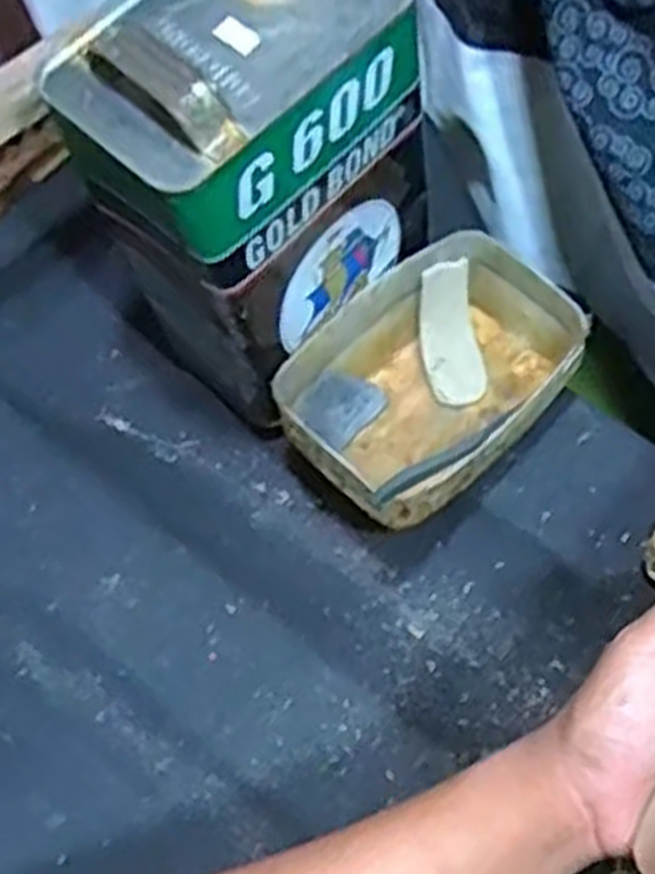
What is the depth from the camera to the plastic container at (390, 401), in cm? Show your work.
Opposite edges: (326, 479), (534, 270)
True size parallel to the image plane ≈ 18.4 cm
Apparent size = √((534 - 326)² + (479 - 270)²) = 295 px
Focal length ≈ 1050 px
Depth = focal length · true size / apparent size = 1050 · 18.4 / 295 = 65.5 cm
